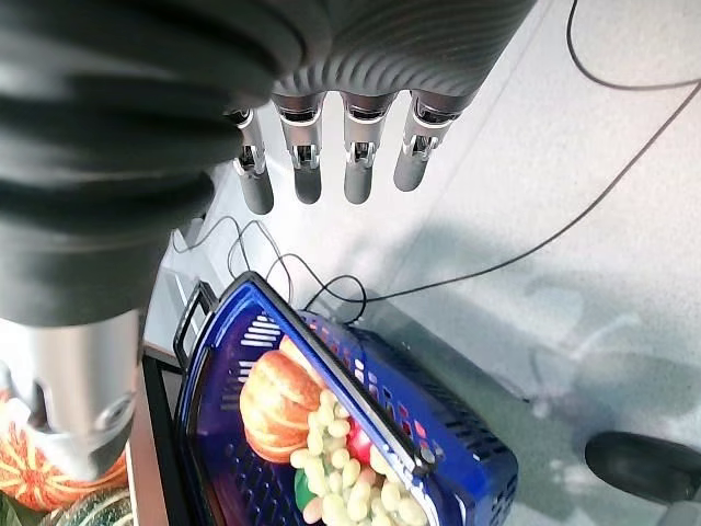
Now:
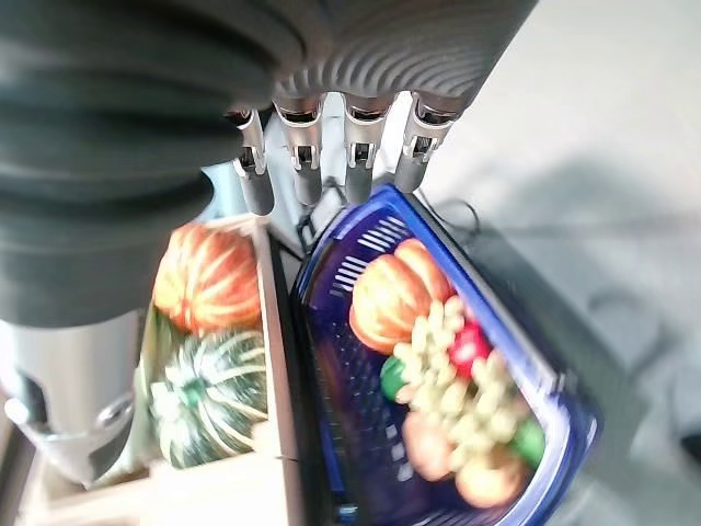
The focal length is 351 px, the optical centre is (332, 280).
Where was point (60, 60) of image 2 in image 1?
on the gripper
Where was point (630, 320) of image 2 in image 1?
[511, 356]
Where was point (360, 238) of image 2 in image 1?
[243, 339]
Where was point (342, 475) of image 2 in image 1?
out of view
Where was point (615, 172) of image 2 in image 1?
[456, 227]
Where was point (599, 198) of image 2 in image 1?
[451, 251]
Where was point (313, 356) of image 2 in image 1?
[205, 500]
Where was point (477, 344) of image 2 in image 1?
hidden
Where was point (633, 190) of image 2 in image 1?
[474, 238]
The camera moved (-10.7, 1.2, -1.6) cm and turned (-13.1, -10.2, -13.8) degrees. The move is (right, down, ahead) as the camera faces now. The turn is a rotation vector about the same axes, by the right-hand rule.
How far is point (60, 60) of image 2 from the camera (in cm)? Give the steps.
Same point in image 1: it moves with the camera, so can't triangulate
Estimated depth ≈ 4.0 cm
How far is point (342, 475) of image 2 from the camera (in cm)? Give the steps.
Same point in image 1: out of view, so can't triangulate
Estimated depth ≈ 48.8 cm
